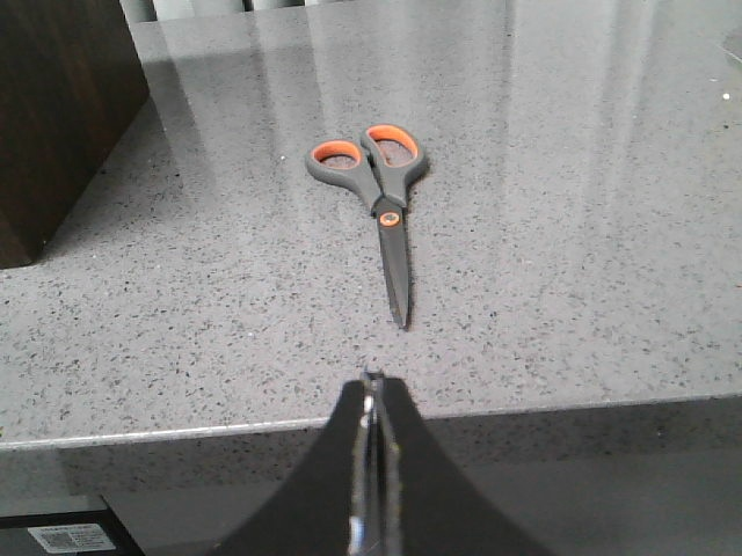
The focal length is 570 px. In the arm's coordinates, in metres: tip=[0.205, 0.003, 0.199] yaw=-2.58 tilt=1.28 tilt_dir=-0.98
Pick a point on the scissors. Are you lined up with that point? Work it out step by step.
Scissors: at (369, 170)
Spot straight below the gripper: below the picture
Offset right in the picture ≈ -0.008 m
Offset up in the picture ≈ 0.253 m
Picture right, in the arm's axes = (cos(yaw), sin(yaw)) = (cos(-2.58), sin(-2.58)) = (-0.846, -0.533)
Picture up, in the arm's axes = (-sin(yaw), cos(yaw)) = (0.533, -0.846)
Move = offset right · picture right + offset up · picture up = -0.008 · (-0.846, -0.533) + 0.253 · (0.533, -0.846) = (0.142, -0.210) m
Goal = tip + move = (0.205, 0.003) + (0.142, -0.210) = (0.347, -0.207) m
Length of the move = √(0.142² + (-0.210)²) = 0.254 m
Lined up (within 0.02 m)? 0.254 ≥ 0.02, so no
